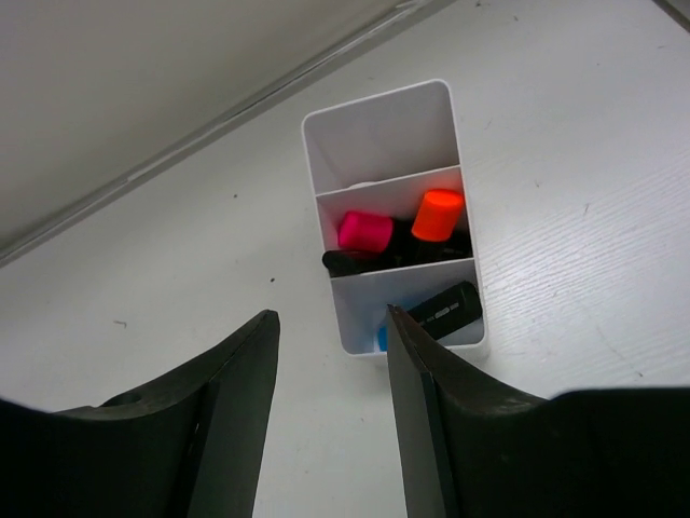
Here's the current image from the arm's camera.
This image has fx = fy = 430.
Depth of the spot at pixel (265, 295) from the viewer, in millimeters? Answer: The spot at pixel (265, 295) lies at roughly 399 millimeters from the camera.
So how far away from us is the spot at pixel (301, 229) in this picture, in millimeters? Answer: The spot at pixel (301, 229) lies at roughly 411 millimeters from the camera.
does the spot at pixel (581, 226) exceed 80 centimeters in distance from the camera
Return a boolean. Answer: false
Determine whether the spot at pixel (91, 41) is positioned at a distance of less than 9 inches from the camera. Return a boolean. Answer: false
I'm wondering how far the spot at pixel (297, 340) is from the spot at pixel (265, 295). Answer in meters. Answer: A straight line from the spot at pixel (265, 295) to the spot at pixel (297, 340) would be 0.056 meters long.
